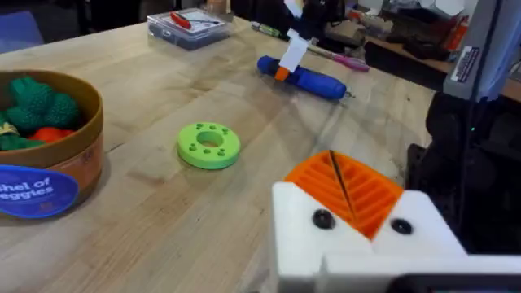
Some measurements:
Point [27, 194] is 0.049m above the work surface.
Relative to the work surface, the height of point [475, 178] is 0.091m.
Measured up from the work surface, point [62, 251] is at 0.000m.
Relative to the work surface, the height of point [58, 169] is 0.069m.
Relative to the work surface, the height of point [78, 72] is 0.000m.
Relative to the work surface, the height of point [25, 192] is 0.052m.
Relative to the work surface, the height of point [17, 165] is 0.085m.
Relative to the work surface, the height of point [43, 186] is 0.054m.
